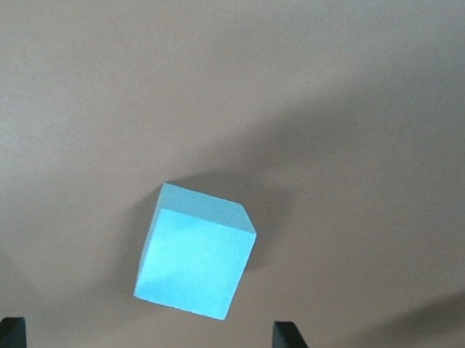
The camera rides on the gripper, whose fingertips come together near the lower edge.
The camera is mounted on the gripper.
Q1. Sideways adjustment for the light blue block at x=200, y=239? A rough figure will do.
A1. Right: 1 inch

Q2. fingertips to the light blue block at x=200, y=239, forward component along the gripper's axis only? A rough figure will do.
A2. Roughly 3 inches

